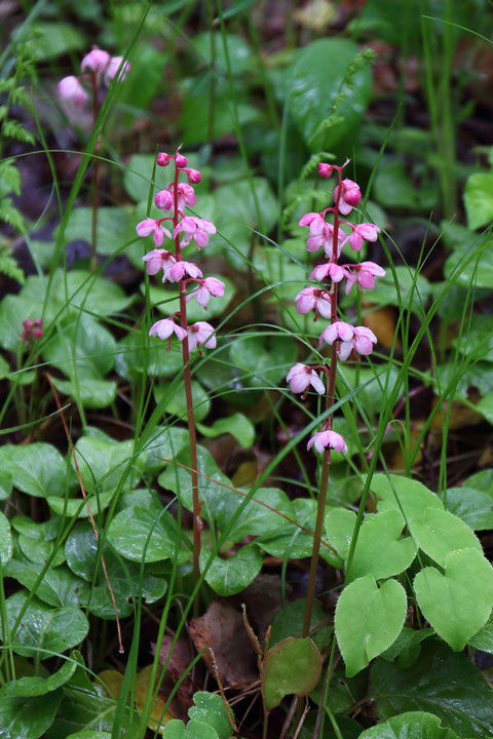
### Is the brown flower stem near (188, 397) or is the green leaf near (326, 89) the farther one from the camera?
Probably the green leaf.

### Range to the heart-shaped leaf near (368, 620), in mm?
Around 373 mm.

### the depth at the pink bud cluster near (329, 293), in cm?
Around 38.1 cm.

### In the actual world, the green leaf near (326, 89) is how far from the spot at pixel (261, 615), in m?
Somewhere around 0.333 m.

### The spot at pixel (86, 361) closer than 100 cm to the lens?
Yep

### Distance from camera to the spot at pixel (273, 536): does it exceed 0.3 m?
Yep

